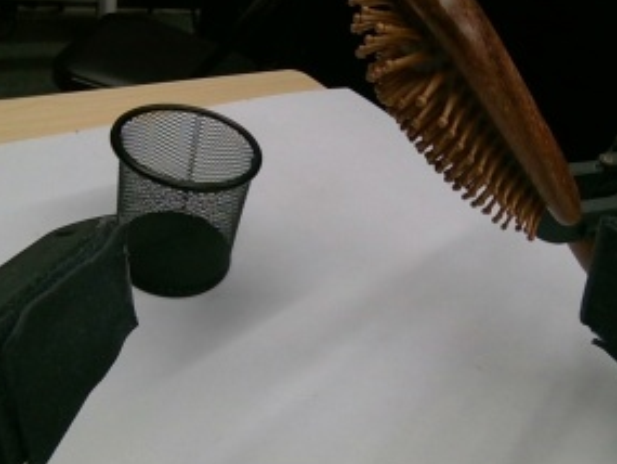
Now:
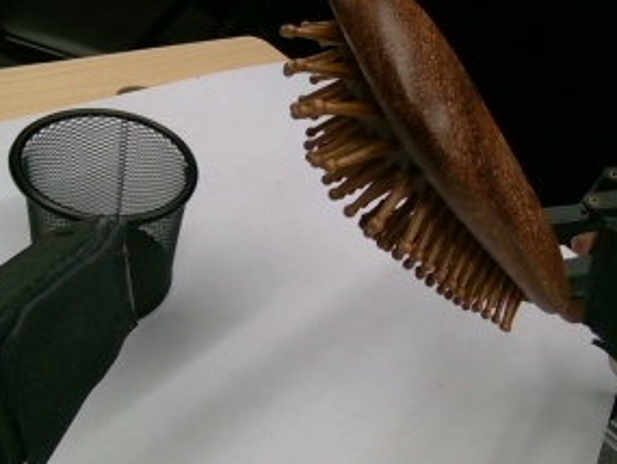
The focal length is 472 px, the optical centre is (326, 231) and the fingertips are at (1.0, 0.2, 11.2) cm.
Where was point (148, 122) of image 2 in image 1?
[219, 117]
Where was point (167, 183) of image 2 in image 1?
[233, 165]
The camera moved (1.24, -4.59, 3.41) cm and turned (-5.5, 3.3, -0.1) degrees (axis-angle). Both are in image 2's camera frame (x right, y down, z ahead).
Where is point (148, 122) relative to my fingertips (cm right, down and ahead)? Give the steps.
Same point in image 1: (219, 117)
Lens distortion: small
With the camera's turn undone = (219, 117) rotated by (5.5, -3.3, 0.1) degrees = (187, 65)
Shift in y = 65 - 122 = -57 px
Pixels from centre = 65 - 231 = -166 px
Depth = (focal length * move down - pixels from centre * move ahead) / shift = (472 * (-4.59) - (-166) * 3.41) / (-57) = (-2166.48 - (-566.06)) / (-57) = -1600.42 / (-57) = 28.1 cm
Right of the camera ≈ -10.7 cm
Down from the camera ≈ -6.6 cm
From the fingertips = (right, down, depth) - fingertips = (-10.7, -6.6, 28.1) - (1.0, 0.2, 11.2) = (-11.7, -6.8, 16.9) cm
Would closing now pinch that exact spot? no
